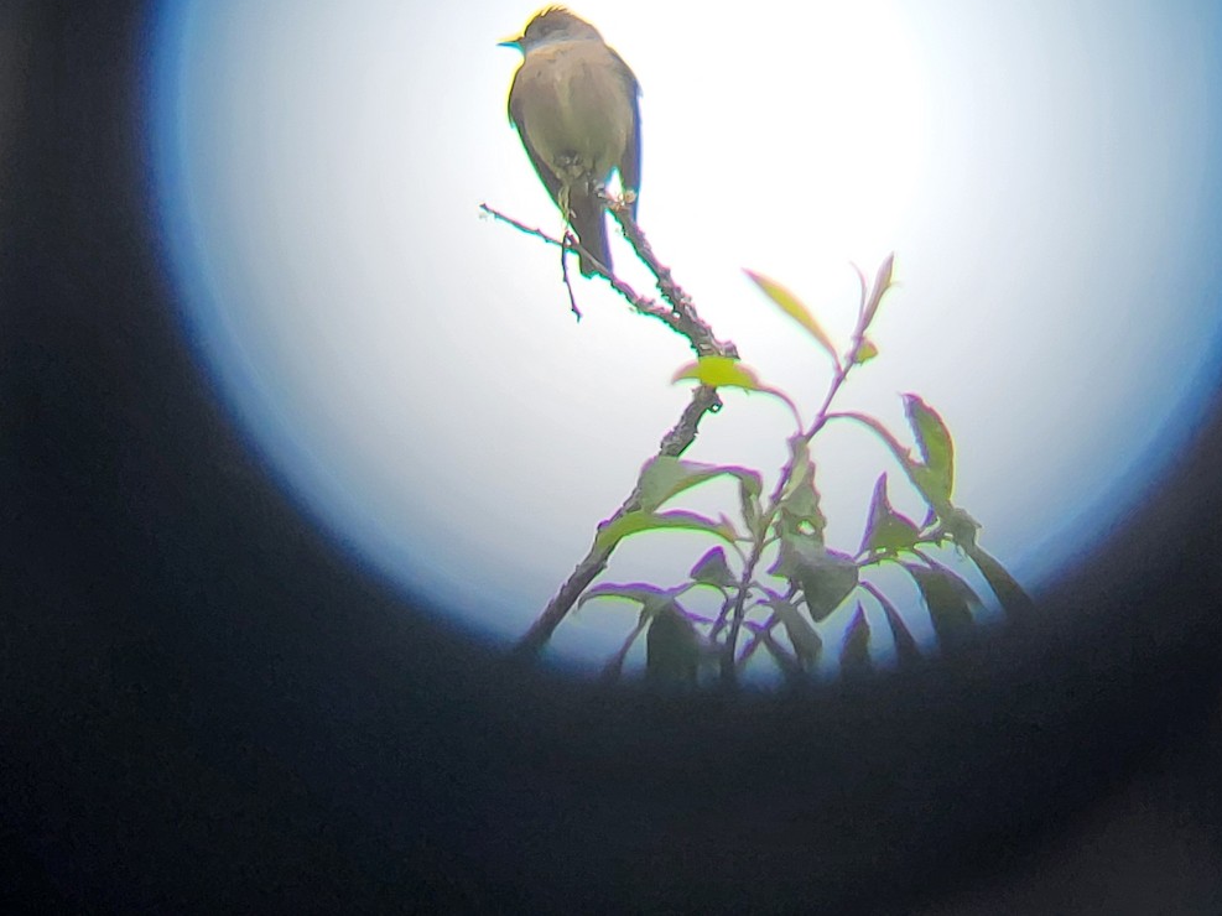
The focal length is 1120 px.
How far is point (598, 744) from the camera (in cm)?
40.2
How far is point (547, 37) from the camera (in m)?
0.60
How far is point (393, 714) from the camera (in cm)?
41.1
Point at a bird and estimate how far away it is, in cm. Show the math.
Pixel: (577, 121)
Edge pixels: (554, 5), (611, 270)
Span in pixels = sqrt((611 - 554)^2 + (270 - 5)^2) = 271 px
Actual span ≈ 14.0 cm
Depth = focal length * actual span / span in pixels = 1120 * 14.0 / 271 = 57.9 cm
